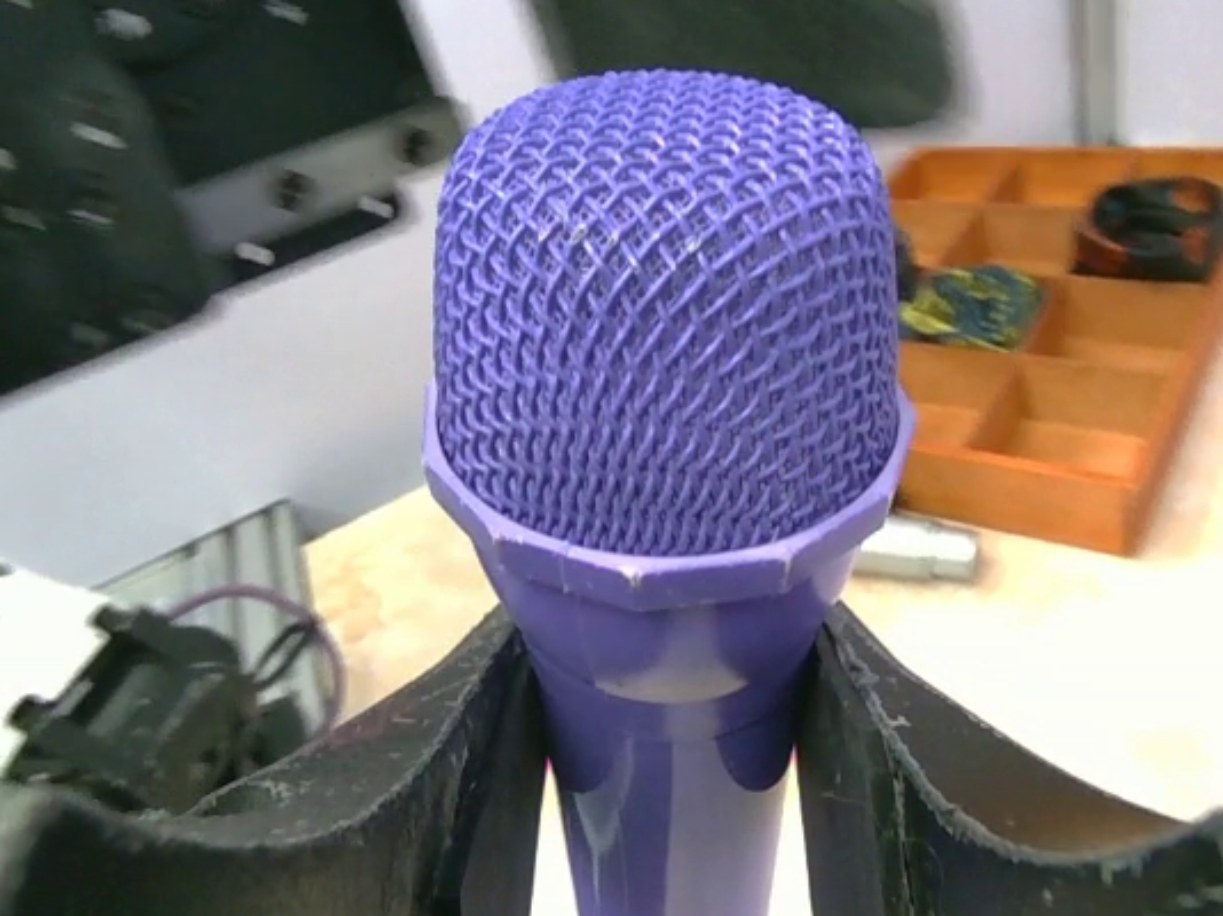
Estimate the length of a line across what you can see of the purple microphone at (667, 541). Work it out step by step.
Real span ≈ 3.4 cm
Endpoints: (475, 541), (862, 541)
Apparent span = 862 - 475 = 387 px
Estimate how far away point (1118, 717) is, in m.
0.425
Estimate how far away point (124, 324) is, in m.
0.127
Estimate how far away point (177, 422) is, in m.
0.662
